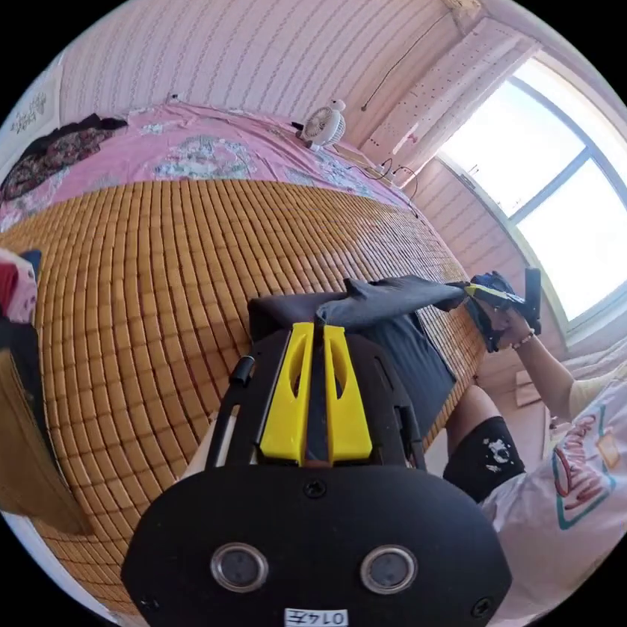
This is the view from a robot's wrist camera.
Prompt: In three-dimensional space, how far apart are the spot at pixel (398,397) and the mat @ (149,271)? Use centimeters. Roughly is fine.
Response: 39cm

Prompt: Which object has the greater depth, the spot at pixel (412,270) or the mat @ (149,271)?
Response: The spot at pixel (412,270)

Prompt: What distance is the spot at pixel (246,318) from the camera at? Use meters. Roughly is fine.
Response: 0.33m

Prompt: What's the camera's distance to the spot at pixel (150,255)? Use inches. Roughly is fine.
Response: 12in

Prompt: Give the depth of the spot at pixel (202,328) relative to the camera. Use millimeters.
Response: 290mm

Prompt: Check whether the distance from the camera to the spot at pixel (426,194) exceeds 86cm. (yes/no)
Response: Yes

